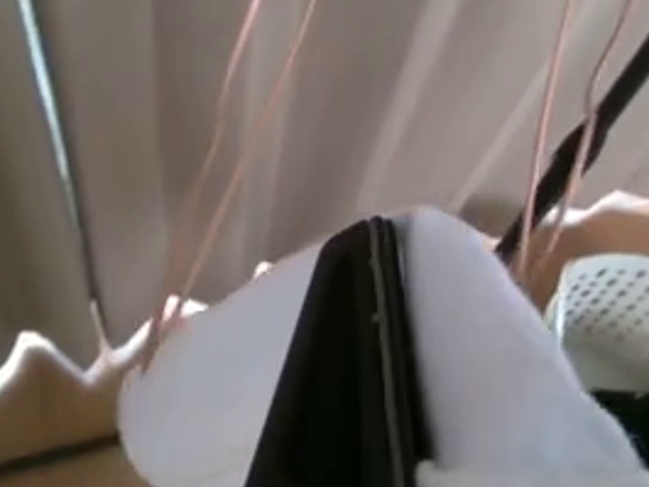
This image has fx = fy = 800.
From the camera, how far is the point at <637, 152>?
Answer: 1499 millimeters.
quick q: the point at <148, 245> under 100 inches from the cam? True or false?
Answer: True.
